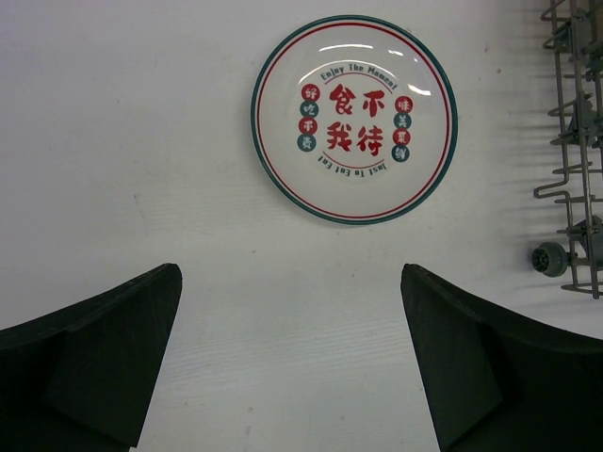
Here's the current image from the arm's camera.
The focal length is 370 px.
fingertip proximity the dish rack at pixel x=575, y=41 or the top plate at pixel x=354, y=107: The top plate.
sideways alignment to the small wheel at pixel x=549, y=258: Right by 0.247 m.
the small wheel at pixel x=549, y=258 distance along gripper axis: 0.123 m.
